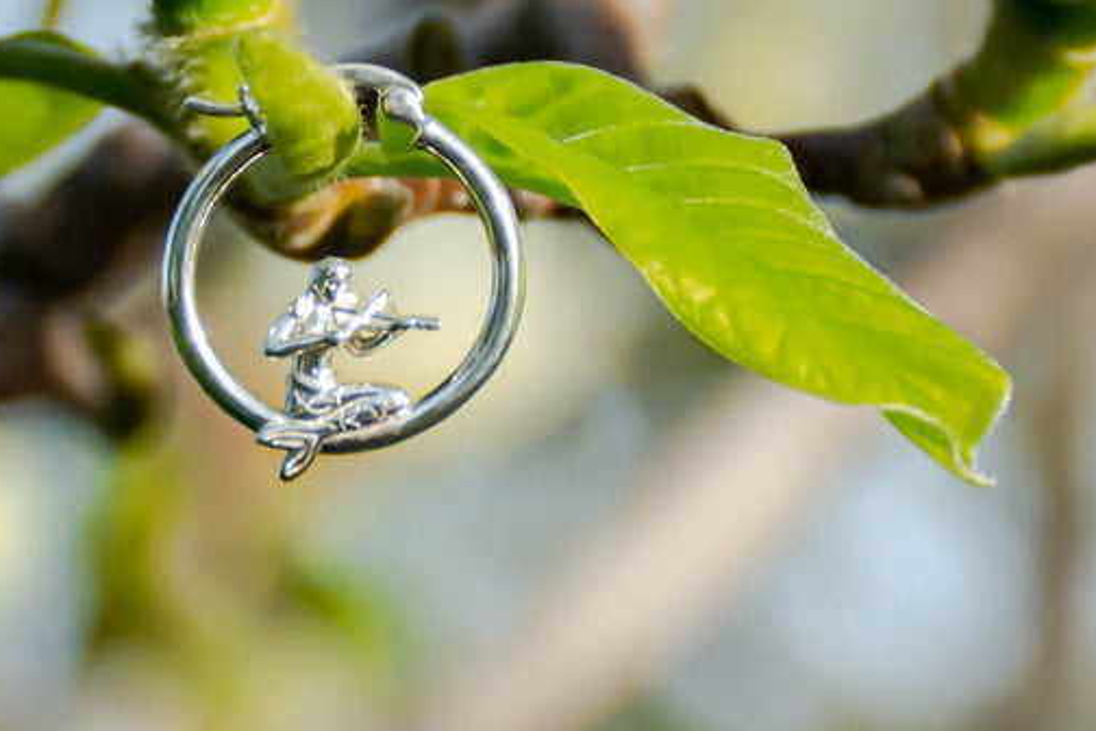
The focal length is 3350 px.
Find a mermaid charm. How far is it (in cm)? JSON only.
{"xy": [316, 364], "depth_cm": 20.8}
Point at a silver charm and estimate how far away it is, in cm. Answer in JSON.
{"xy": [340, 310], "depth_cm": 20.7}
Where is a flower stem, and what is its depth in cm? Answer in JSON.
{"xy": [251, 64], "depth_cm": 19.6}
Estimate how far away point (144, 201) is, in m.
0.270
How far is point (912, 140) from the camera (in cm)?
23.3
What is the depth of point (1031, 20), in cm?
22.3
